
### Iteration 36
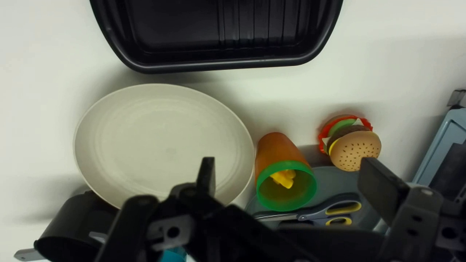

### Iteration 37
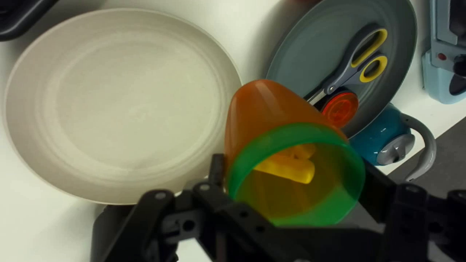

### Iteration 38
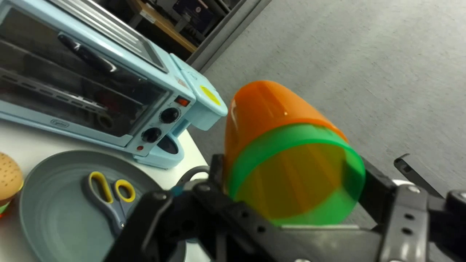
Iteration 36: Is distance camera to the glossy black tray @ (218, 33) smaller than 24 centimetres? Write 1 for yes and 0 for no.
0
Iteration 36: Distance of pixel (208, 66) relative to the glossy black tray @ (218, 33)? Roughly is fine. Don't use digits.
four centimetres
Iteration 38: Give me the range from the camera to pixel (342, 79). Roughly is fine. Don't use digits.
ninety-nine centimetres
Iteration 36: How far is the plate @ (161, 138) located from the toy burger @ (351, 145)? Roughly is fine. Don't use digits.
twenty-seven centimetres
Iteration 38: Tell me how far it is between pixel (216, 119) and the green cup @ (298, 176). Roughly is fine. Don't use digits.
forty centimetres
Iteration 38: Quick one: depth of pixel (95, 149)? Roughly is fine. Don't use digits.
fifty centimetres
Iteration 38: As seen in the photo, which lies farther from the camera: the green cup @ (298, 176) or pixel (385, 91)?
pixel (385, 91)
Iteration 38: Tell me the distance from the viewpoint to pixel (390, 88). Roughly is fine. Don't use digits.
ninety centimetres
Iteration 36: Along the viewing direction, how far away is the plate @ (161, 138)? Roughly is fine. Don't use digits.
thirty-nine centimetres
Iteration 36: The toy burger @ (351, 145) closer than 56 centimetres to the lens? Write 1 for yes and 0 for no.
1
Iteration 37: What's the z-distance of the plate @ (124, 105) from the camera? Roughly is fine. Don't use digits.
thirty-one centimetres
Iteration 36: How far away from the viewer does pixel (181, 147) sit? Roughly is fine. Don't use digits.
forty centimetres
